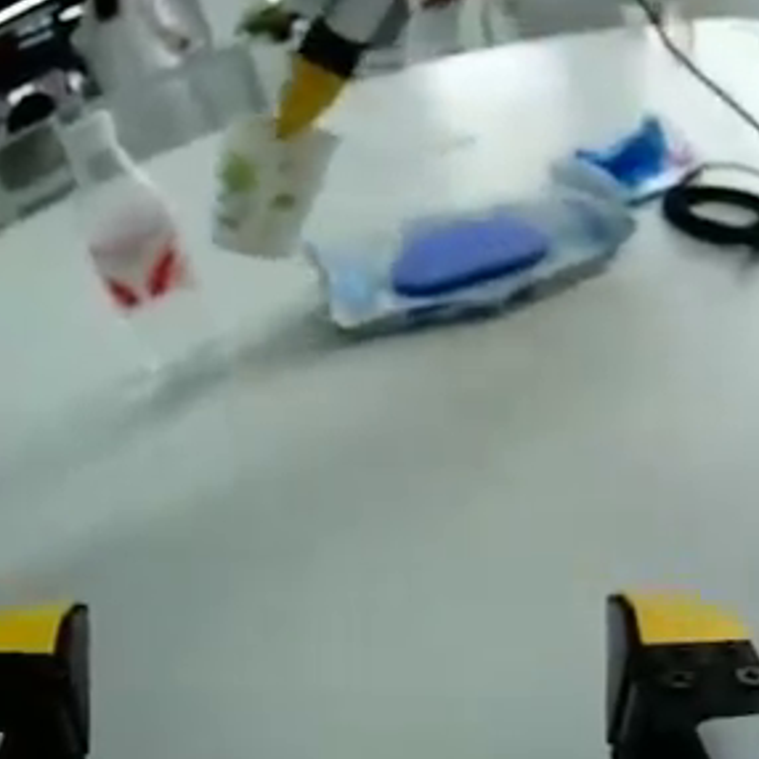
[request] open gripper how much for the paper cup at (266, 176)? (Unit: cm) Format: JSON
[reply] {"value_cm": 5.7}
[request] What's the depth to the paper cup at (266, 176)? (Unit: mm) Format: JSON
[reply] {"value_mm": 303}
